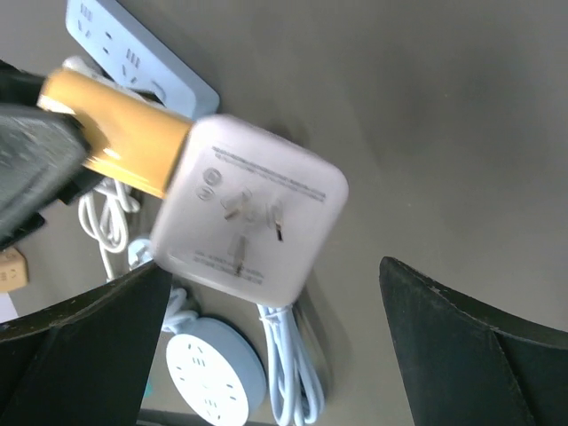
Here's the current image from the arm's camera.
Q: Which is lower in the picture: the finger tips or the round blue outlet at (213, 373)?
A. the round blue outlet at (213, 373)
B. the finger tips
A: A
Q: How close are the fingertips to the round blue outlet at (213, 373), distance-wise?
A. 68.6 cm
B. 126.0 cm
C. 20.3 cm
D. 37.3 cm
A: C
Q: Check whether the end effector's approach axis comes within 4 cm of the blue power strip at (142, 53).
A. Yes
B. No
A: B
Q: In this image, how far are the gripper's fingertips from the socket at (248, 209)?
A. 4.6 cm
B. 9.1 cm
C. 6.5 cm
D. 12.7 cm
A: A
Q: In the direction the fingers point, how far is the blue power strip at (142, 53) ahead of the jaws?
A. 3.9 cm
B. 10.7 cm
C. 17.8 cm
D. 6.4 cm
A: C
